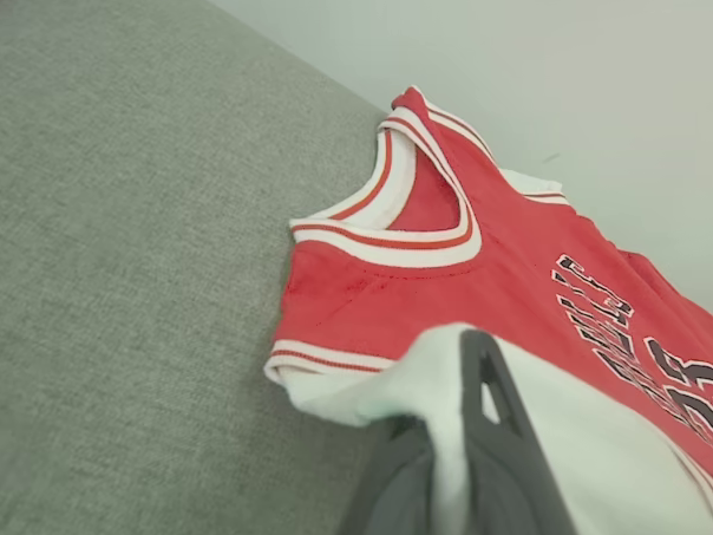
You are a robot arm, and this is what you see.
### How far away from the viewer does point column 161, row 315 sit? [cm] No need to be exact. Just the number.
18

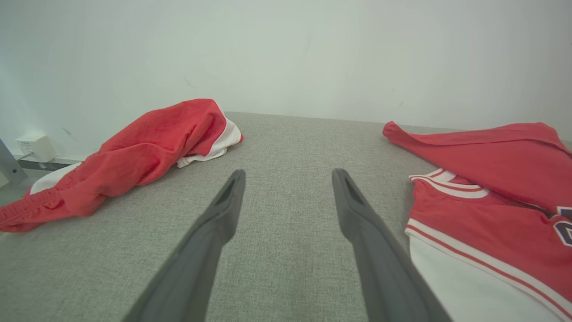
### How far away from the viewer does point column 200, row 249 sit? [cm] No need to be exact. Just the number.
7

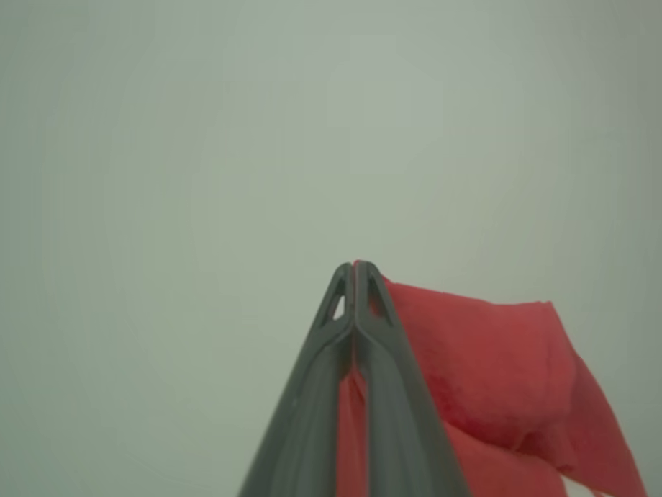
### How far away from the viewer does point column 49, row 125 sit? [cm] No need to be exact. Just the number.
41

